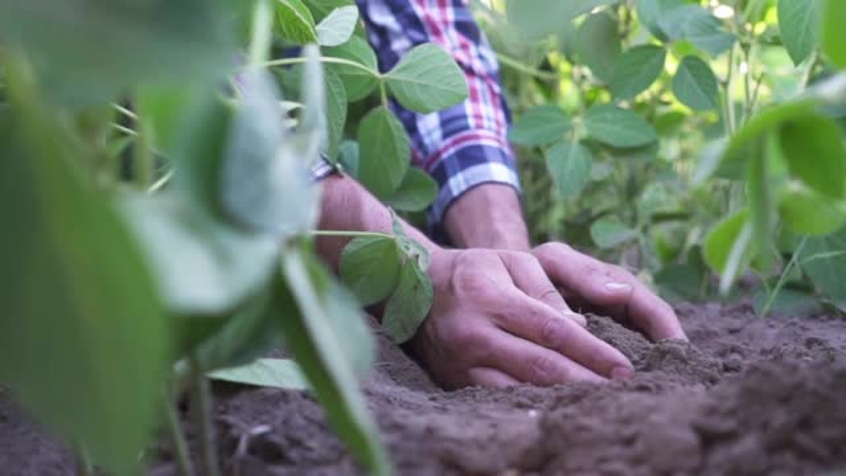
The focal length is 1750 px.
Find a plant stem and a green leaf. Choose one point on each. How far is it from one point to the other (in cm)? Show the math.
Plant stem: at (321, 60), depth ≈ 116.7 cm
Green leaf: at (266, 165), depth ≈ 83.2 cm
Gap in the image plane ≈ 8.4 cm
Depth gap = 116.7 − 83.2 = 33.5 cm
Distance = √(gap in the image plane² + depth gap²) = √(8.4² + 33.5²) = 34.5 cm
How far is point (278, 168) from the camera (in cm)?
83.6
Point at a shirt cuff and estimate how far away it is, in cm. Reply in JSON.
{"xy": [468, 177], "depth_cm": 164.8}
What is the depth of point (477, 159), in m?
1.653
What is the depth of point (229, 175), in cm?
82.5
